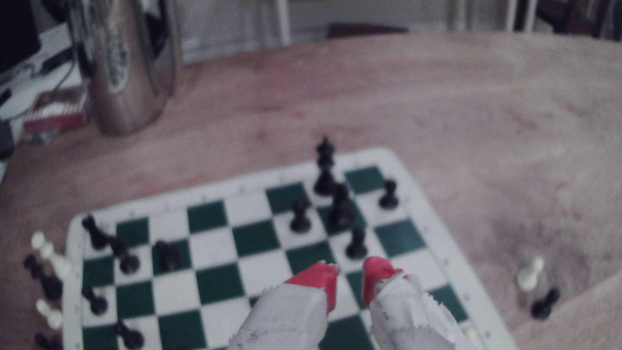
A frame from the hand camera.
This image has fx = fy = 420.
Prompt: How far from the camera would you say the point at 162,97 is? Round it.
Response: 18 inches

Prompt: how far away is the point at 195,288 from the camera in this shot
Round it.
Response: 12 inches

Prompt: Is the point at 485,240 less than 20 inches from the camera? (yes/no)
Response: Yes

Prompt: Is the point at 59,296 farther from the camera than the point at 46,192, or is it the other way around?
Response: The point at 46,192

